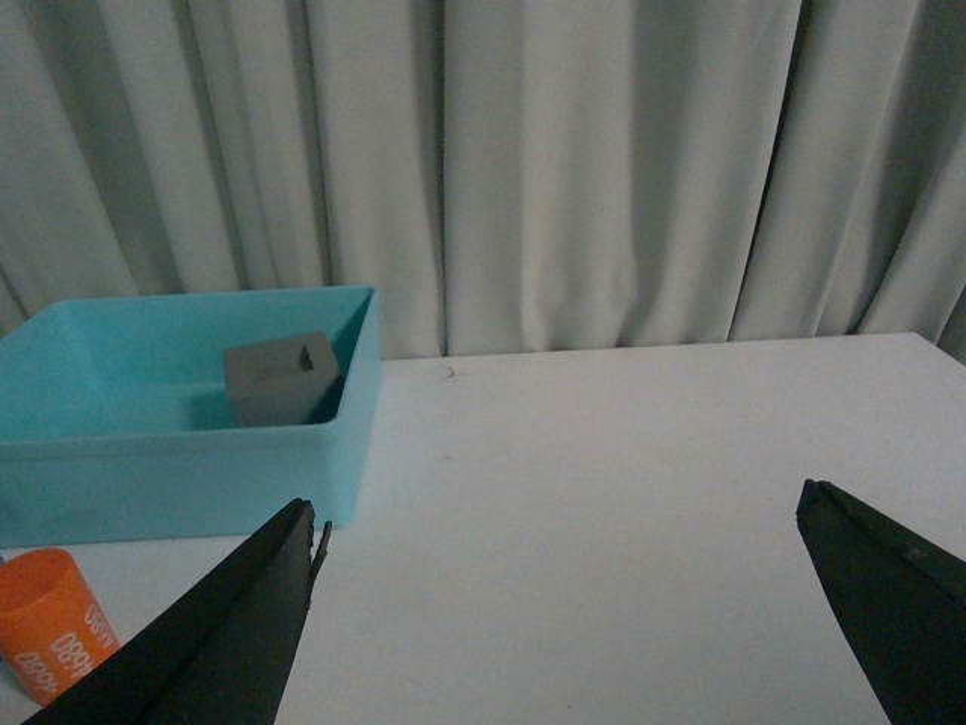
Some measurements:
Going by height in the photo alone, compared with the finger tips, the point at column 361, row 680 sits lower.
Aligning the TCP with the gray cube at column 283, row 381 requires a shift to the left.
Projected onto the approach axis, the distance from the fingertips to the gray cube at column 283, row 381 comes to 13.1 in.
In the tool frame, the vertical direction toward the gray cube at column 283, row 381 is down.
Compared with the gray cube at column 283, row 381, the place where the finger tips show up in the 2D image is lower.
